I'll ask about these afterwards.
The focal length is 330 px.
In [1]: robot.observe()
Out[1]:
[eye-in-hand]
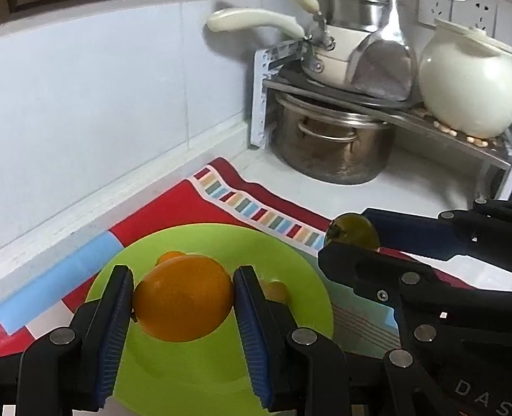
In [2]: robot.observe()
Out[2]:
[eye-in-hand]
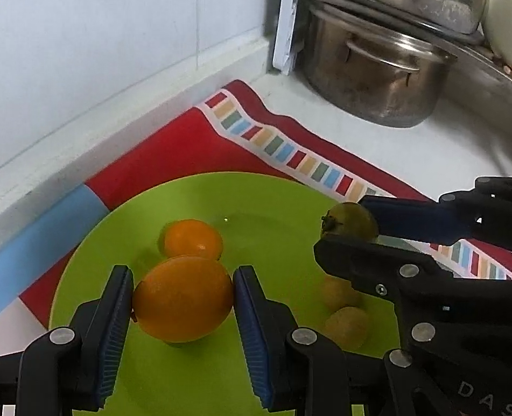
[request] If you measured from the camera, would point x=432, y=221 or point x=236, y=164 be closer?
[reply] Point x=432, y=221 is in front.
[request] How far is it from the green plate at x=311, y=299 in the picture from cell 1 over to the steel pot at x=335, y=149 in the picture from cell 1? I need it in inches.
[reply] 8.9 inches
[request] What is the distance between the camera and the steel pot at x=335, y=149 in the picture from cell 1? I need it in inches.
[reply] Depth: 17.5 inches.
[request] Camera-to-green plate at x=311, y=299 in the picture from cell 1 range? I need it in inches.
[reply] Depth: 11.7 inches.
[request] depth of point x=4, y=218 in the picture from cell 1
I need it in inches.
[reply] I'd say 9.2 inches.
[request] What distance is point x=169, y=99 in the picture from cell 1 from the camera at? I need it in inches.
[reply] It's about 14.5 inches away.
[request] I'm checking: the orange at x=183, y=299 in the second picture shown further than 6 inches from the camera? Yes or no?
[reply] No.
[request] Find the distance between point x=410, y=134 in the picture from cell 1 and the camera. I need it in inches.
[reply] Around 22.8 inches.
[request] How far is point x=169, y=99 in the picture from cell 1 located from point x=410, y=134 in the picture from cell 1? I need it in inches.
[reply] approx 18.0 inches
